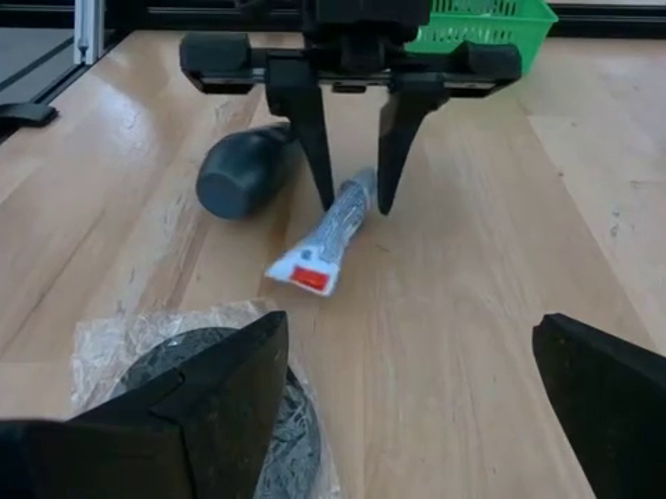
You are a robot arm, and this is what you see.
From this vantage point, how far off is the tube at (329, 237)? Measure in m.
approximately 0.234 m

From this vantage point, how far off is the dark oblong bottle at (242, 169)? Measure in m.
approximately 0.249 m

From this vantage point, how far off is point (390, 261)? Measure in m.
approximately 0.250 m

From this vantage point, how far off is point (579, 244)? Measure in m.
approximately 0.255 m

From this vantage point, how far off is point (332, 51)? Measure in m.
approximately 0.235 m

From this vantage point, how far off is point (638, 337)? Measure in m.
approximately 0.207 m

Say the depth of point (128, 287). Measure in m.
approximately 0.241 m

